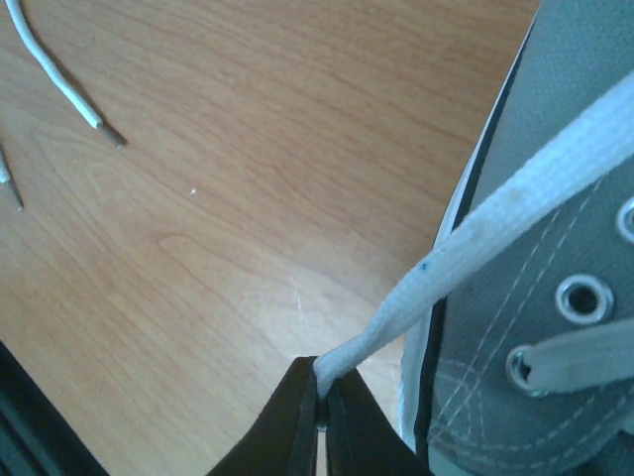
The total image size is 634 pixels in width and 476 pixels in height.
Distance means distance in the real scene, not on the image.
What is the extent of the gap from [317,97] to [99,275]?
0.458 feet

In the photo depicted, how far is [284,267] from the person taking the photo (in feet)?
0.478

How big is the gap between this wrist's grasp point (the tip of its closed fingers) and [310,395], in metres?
0.021

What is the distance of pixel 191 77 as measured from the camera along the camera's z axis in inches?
6.31

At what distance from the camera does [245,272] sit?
154 mm

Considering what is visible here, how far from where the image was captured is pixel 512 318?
0.073 metres

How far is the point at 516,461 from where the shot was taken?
2.80 inches

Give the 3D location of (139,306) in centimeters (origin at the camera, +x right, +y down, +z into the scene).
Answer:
(-8.4, 3.3, 18.1)

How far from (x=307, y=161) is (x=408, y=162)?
3.6 centimetres

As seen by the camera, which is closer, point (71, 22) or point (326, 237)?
point (326, 237)

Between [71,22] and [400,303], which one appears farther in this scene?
[71,22]

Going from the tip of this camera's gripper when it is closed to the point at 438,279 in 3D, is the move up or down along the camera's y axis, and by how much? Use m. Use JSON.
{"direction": "up", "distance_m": 0.025}

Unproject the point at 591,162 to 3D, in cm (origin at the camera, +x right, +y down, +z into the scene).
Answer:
(4.5, -1.2, 6.2)

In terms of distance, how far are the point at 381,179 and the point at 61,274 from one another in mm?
180

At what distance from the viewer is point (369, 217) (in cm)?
13.1

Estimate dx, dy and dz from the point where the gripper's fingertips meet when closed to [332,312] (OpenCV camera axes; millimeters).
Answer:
(4, -7, 43)

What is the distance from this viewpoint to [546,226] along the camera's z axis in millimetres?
69

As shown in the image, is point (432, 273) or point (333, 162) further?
point (333, 162)

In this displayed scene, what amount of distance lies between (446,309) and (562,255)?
2.7 cm

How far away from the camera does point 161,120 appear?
16.9 centimetres

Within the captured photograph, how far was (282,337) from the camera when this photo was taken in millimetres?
148

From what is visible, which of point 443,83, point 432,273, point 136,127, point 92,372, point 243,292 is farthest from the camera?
point 92,372

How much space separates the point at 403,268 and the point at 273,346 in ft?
0.196

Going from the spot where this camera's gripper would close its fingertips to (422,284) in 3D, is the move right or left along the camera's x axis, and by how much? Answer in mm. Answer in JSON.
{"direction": "right", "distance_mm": 21}

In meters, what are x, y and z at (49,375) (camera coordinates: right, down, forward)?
(-0.150, 0.077, 0.215)

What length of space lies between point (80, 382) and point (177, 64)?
0.168 metres

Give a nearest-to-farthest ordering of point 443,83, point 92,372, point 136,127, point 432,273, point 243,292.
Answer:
point 432,273, point 443,83, point 243,292, point 136,127, point 92,372
